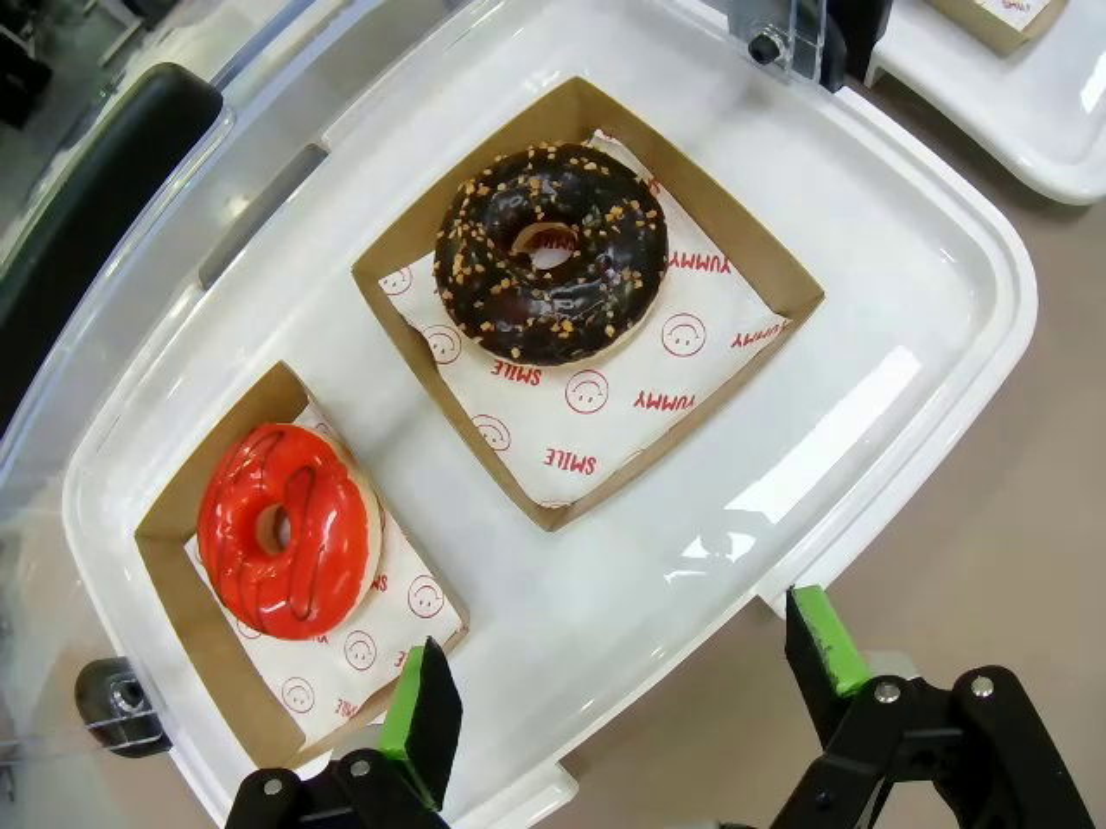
### Interpolating halfway from the red glazed donut @ (298, 591) toward the sprinkled donut @ (531, 315), is the new point to the left or right of where you started?
right

### Suppose the picture is shown in a mirror. Does the red glazed donut @ (298, 591) then appear on the right?
yes

